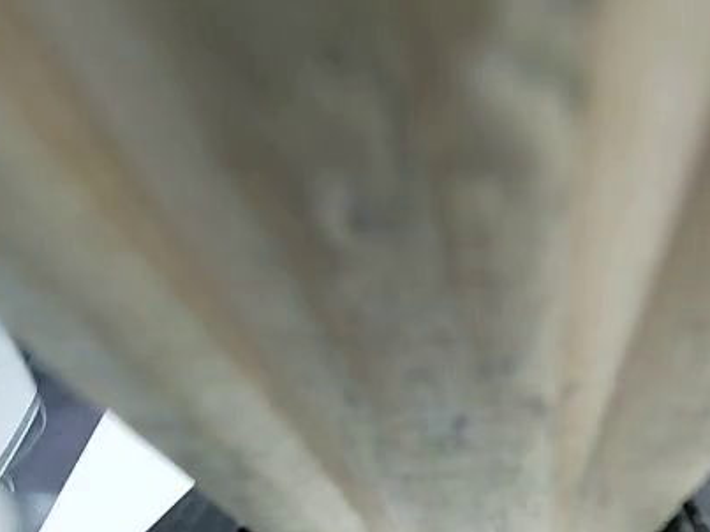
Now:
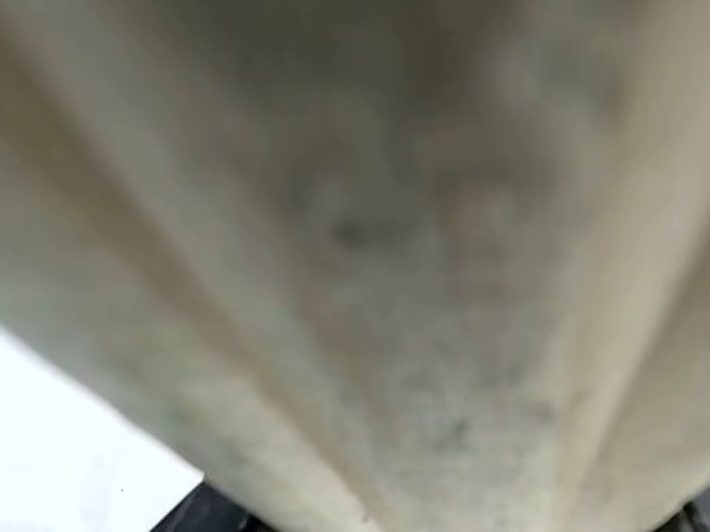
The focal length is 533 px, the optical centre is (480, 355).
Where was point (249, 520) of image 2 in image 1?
on the gripper
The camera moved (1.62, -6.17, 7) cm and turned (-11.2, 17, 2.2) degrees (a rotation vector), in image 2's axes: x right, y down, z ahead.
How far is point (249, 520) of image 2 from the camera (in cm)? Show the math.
Match in image 1: it moves with the camera, so can't triangulate
Depth by eye ≈ 6.3 cm
